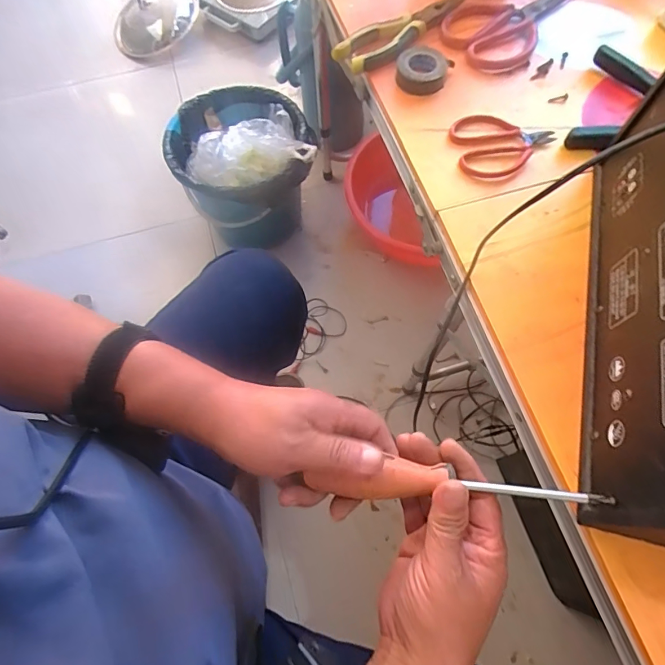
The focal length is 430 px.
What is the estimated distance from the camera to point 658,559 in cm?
30.3

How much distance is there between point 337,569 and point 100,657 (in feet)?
2.241

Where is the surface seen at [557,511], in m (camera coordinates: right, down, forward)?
(0.176, 0.140, 0.337)

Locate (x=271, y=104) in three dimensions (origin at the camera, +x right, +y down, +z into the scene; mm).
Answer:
(-124, -465, 888)

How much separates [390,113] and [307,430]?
360 mm

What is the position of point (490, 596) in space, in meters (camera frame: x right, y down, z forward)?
(0.098, 0.165, 0.268)

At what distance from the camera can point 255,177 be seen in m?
0.886

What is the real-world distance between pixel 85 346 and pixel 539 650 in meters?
0.856

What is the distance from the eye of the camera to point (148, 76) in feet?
4.855

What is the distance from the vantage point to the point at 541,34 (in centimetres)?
49.2

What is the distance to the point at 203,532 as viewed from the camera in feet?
1.049

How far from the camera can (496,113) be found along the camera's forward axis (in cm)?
46.1

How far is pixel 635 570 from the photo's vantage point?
30.3 centimetres

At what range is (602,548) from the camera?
12.28 inches

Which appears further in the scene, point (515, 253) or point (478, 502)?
point (515, 253)

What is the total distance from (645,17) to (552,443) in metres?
0.541

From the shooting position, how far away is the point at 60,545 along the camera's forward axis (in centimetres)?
20.5

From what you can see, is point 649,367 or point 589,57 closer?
point 649,367

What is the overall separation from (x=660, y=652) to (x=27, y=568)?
0.379 meters

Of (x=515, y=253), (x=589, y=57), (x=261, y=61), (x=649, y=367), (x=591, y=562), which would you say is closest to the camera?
(x=649, y=367)

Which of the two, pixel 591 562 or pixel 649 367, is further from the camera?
pixel 591 562

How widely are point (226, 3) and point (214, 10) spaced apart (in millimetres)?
69

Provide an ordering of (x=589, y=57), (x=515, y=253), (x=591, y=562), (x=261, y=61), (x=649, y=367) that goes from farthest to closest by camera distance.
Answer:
(x=261, y=61) → (x=589, y=57) → (x=515, y=253) → (x=591, y=562) → (x=649, y=367)
